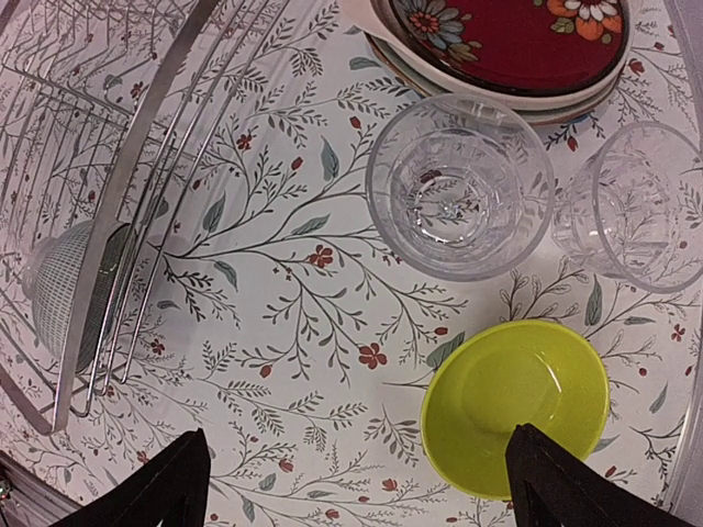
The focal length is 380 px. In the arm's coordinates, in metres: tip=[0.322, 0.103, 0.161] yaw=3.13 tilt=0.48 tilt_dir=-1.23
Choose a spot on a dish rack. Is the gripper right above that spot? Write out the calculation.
Dish rack: pixel (111, 109)
Where the gripper would land: (397, 342)
Gap right in the picture ≈ -0.265 m
Gap up in the picture ≈ 0.208 m
Picture right, in the arm's axes = (cos(yaw), sin(yaw)) = (cos(3.13), sin(3.13)) = (-1.000, 0.012)
Picture up, in the arm's axes = (-sin(yaw), cos(yaw)) = (-0.012, -1.000)
Move = gap right × picture right + gap up × picture up = -0.265 × (-1.000, 0.012) + 0.208 × (-0.012, -1.000) = (0.263, -0.211) m
New position = tip + move = (0.322, 0.103) + (0.263, -0.211) = (0.585, -0.108) m
Length of the move = √(0.263² + (-0.211)²) = 0.337 m
Lined up (within 0.02 m)? 0.337 ≥ 0.02, so no
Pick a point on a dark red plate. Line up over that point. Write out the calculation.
Dark red plate: pixel (533, 48)
Where the gripper would land: (397, 342)
Gap right in the picture ≈ 0.094 m
Gap up in the picture ≈ 0.180 m
Picture right, in the arm's axes = (cos(yaw), sin(yaw)) = (cos(3.13), sin(3.13)) = (-1.000, 0.012)
Picture up, in the arm's axes = (-sin(yaw), cos(yaw)) = (-0.012, -1.000)
Move = gap right × picture right + gap up × picture up = 0.094 × (-1.000, 0.012) + 0.180 × (-0.012, -1.000) = (-0.096, -0.179) m
New position = tip + move = (0.322, 0.103) + (-0.096, -0.179) = (0.226, -0.076) m
Length of the move = √((-0.096)² + (-0.179)²) = 0.203 m
Already lined up (within 0.02 m)? 0.203 ≥ 0.02, so no
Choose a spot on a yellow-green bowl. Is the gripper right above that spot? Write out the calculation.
Yellow-green bowl: pixel (523, 372)
Where the gripper would land: (397, 342)
Gap right in the picture ≈ 0.084 m
Gap up in the picture ≈ -0.021 m
Picture right, in the arm's axes = (cos(yaw), sin(yaw)) = (cos(3.13), sin(3.13)) = (-1.000, 0.012)
Picture up, in the arm's axes = (-sin(yaw), cos(yaw)) = (-0.012, -1.000)
Move = gap right × picture right + gap up × picture up = 0.084 × (-1.000, 0.012) + (-0.021) × (-0.012, -1.000) = (-0.084, 0.022) m
New position = tip + move = (0.322, 0.103) + (-0.084, 0.022) = (0.238, 0.125) m
Length of the move = √((-0.084)² + 0.022²) = 0.087 m
Lined up (within 0.02 m)? 0.087 ≥ 0.02, so no
